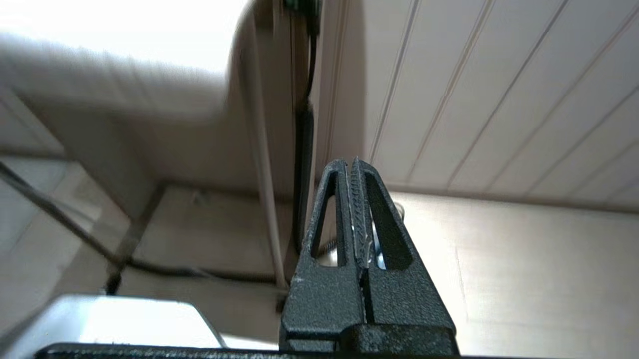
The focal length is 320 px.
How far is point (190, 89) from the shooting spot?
0.175m
